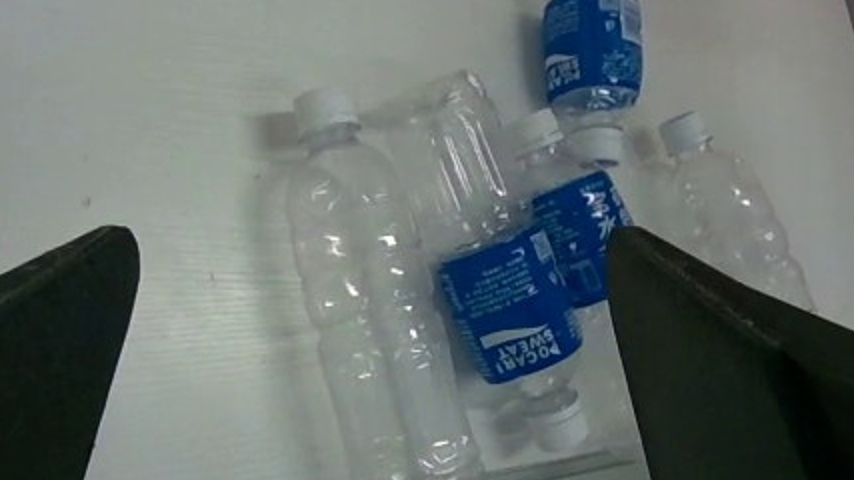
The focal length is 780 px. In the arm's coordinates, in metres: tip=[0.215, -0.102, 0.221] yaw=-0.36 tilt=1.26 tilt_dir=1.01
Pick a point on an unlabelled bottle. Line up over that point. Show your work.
Unlabelled bottle: at (357, 245)
Spot straight below the gripper: (117, 339)
Error right in the picture ≈ 0.107 m
Error up in the picture ≈ 0.050 m
Picture right, in the arm's axes = (cos(yaw), sin(yaw)) = (cos(-0.36), sin(-0.36)) = (0.936, -0.352)
Picture up, in the arm's axes = (-sin(yaw), cos(yaw)) = (0.352, 0.936)
Move = error right × picture right + error up × picture up = 0.107 × (0.936, -0.352) + 0.050 × (0.352, 0.936) = (0.118, 0.009) m
Target = tip + move = (0.215, -0.102) + (0.118, 0.009) = (0.333, -0.093) m
Length of the move = √(0.118² + 0.009²) = 0.118 m
Lined up to begin with (within 0.02 m)? 0.118 ≥ 0.02, so no
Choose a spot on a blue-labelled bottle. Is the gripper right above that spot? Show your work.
Blue-labelled bottle: at (591, 17)
Spot straight below the gripper: (117, 339)
Error right in the picture ≈ 0.257 m
Error up in the picture ≈ 0.205 m
Picture right, in the arm's axes = (cos(yaw), sin(yaw)) = (cos(-0.36), sin(-0.36)) = (0.936, -0.352)
Picture up, in the arm's axes = (-sin(yaw), cos(yaw)) = (0.352, 0.936)
Move = error right × picture right + error up × picture up = 0.257 × (0.936, -0.352) + 0.205 × (0.352, 0.936) = (0.313, 0.101) m
Target = tip + move = (0.215, -0.102) + (0.313, 0.101) = (0.528, -0.001) m
Length of the move = √(0.313² + 0.101²) = 0.329 m
Lined up (within 0.02 m)? 0.329 ≥ 0.02, so no
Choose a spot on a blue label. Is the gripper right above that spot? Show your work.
Blue label: at (507, 295)
Spot straight below the gripper: (117, 339)
Error right in the picture ≈ 0.178 m
Error up in the picture ≈ 0.025 m
Picture right, in the arm's axes = (cos(yaw), sin(yaw)) = (cos(-0.36), sin(-0.36)) = (0.936, -0.352)
Picture up, in the arm's axes = (-sin(yaw), cos(yaw)) = (0.352, 0.936)
Move = error right × picture right + error up × picture up = 0.178 × (0.936, -0.352) + 0.025 × (0.352, 0.936) = (0.175, -0.039) m
Target = tip + move = (0.215, -0.102) + (0.175, -0.039) = (0.390, -0.141) m
Length of the move = √(0.175² + (-0.039)²) = 0.179 m
Lined up (within 0.02 m)? 0.179 ≥ 0.02, so no
